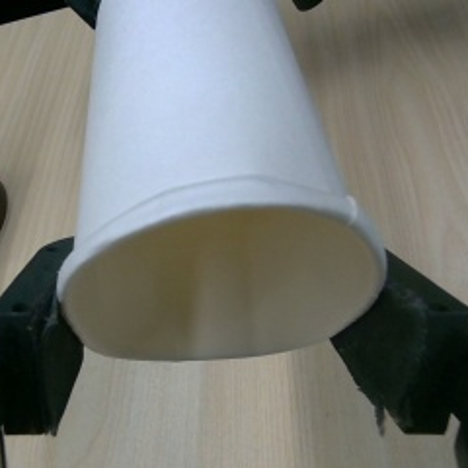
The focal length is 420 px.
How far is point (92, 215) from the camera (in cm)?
6.7
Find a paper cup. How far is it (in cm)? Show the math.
Position in the image: (272, 258)
Endpoints: (82, 180), (342, 180)
Apparent size = 342 - 82 = 260 px
Actual size ≈ 4.3 cm
Depth = focal length · actual size / apparent size = 420 · 4.3 / 260 = 6.9 cm
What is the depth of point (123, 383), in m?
0.221
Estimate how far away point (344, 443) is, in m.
0.180
